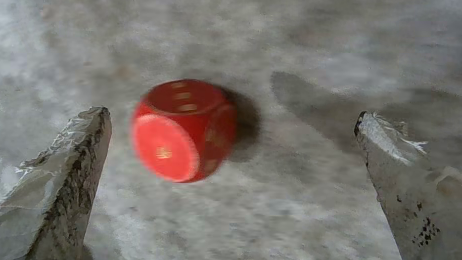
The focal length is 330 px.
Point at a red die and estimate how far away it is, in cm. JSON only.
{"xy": [183, 129], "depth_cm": 17.7}
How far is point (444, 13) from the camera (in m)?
0.138
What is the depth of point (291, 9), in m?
0.166
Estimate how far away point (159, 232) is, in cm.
33.3
